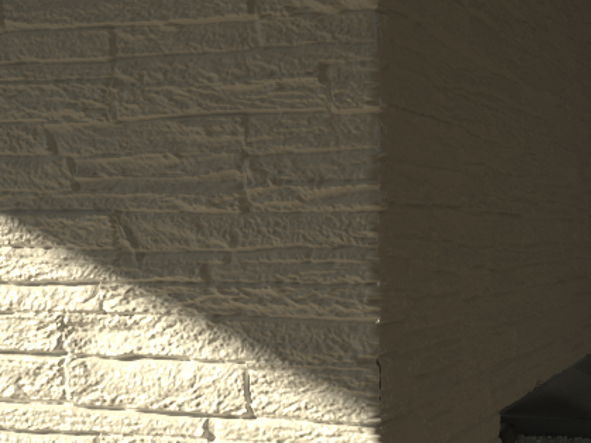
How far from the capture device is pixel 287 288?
1.51 m

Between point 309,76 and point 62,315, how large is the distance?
453 millimetres

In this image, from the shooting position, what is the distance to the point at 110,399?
160 centimetres

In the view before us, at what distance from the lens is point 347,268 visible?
1.49m

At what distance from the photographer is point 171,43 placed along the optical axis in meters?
1.58

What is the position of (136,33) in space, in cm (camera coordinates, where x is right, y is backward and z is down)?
(-20, -159, -24)

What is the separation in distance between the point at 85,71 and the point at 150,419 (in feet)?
1.48

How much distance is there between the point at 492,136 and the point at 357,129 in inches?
24.2

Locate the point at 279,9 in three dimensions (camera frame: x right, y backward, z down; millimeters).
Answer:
(-18, -1519, -255)

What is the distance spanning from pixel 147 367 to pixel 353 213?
0.34 meters

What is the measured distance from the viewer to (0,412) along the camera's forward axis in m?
1.66

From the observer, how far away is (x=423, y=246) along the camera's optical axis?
5.39ft

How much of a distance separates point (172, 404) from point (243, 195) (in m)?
0.28

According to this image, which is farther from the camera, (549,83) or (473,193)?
(549,83)

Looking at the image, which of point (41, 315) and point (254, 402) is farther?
point (41, 315)

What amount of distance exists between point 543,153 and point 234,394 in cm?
113

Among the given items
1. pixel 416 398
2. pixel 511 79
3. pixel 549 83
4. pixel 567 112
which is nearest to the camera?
pixel 416 398

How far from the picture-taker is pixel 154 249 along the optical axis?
1.58m

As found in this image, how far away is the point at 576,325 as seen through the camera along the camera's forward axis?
2.81 metres

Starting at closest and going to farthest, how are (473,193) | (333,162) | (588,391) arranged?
1. (333,162)
2. (473,193)
3. (588,391)

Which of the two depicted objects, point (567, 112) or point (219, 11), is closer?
point (219, 11)

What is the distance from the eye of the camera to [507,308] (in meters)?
2.12

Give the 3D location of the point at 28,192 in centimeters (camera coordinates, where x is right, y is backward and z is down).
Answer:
(-35, -165, -4)
